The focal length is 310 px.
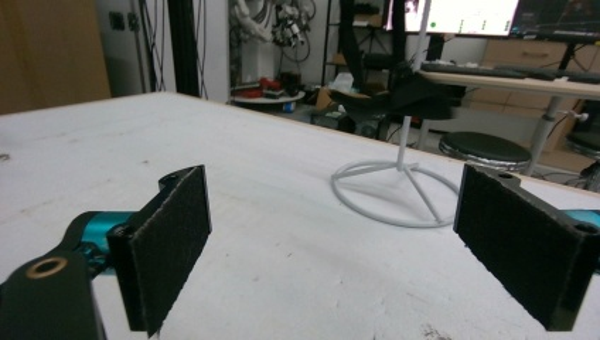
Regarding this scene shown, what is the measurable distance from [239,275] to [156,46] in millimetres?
1466

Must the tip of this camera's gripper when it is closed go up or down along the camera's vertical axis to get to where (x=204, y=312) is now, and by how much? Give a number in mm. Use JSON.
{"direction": "down", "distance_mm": 76}

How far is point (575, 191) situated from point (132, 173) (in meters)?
0.496

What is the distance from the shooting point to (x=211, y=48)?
244.2cm

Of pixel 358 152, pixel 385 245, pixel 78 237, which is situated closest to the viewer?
pixel 78 237

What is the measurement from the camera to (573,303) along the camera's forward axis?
6.3 centimetres

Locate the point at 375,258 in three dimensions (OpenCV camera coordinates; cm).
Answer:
(5.7, 6.6, 22.9)

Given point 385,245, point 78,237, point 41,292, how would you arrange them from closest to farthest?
point 41,292 → point 78,237 → point 385,245

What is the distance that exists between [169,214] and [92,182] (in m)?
0.293

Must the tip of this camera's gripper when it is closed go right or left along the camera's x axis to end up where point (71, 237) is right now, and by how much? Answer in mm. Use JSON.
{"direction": "left", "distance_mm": 62}

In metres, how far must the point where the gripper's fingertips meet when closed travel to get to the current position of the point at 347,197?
0.202

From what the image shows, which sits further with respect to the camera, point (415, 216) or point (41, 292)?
point (415, 216)

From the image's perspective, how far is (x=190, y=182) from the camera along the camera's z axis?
0.288ft

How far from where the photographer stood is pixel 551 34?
1404mm

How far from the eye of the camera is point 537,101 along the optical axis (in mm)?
1769

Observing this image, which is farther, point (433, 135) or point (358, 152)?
point (433, 135)

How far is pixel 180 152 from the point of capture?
391mm

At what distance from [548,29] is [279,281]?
1.812m

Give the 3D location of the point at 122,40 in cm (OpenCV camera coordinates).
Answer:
(-118.0, -86.1, 203.4)

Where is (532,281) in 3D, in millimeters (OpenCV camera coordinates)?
(54, 26, 71)

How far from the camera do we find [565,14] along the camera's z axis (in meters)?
1.359

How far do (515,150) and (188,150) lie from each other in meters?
1.203

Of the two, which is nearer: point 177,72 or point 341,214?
point 341,214

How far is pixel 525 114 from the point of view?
1648 millimetres

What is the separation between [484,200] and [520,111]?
1972mm

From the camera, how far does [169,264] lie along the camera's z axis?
74mm

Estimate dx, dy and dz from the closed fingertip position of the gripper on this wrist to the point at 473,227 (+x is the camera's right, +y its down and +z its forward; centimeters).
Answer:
(4.4, 1.1, -1.9)
